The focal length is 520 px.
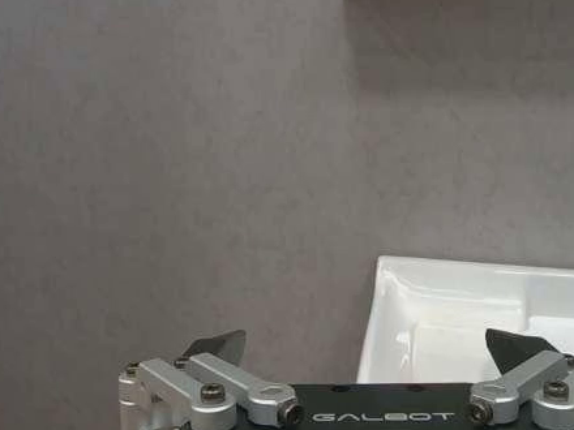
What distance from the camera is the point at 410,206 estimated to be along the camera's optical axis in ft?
2.404

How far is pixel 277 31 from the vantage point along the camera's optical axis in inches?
28.00

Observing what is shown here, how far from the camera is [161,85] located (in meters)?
0.764

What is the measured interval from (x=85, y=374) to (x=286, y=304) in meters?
0.399

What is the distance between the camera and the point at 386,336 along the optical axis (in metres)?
0.608

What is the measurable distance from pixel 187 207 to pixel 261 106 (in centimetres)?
19.8

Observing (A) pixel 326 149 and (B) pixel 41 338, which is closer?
(A) pixel 326 149

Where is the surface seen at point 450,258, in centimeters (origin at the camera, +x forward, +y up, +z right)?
(73.8, -6.5, 24.2)

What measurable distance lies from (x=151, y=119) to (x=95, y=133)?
93 mm

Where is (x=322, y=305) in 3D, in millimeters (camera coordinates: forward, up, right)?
(805, -143, 57)

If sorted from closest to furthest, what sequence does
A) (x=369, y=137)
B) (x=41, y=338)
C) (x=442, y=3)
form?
(x=442, y=3) < (x=369, y=137) < (x=41, y=338)

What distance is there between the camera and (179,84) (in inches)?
29.87

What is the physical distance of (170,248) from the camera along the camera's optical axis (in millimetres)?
836

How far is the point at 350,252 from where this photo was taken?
77.2 cm

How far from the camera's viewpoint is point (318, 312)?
81.0 cm

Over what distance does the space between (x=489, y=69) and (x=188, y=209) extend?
0.484m

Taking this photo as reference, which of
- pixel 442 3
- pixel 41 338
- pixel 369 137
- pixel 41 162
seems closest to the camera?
pixel 442 3

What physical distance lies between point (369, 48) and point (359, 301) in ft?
1.229

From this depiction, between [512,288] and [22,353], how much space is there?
0.835m

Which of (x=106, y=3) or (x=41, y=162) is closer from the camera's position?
(x=106, y=3)

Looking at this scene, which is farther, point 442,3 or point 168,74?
point 168,74

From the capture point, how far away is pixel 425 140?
704mm

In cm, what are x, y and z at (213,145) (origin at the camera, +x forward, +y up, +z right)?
(77.5, 10.3, -10.7)
